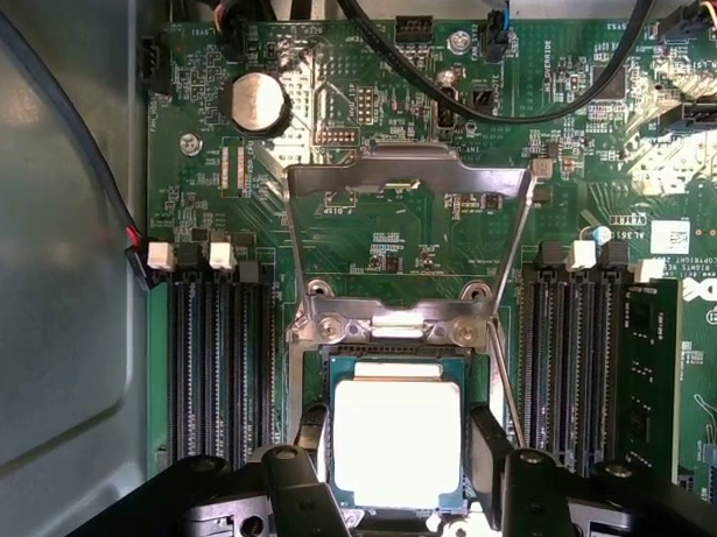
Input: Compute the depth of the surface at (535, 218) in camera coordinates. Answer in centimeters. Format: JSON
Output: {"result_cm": 16.2}
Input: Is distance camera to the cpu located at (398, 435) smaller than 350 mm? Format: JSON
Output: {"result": true}
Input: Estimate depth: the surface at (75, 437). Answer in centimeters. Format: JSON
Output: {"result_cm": 13.2}
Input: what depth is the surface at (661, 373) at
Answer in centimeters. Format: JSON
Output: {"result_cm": 13.4}
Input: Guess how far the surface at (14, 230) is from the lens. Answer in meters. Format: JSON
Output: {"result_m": 0.110}
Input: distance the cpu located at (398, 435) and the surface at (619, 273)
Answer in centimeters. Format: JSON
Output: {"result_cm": 8.9}
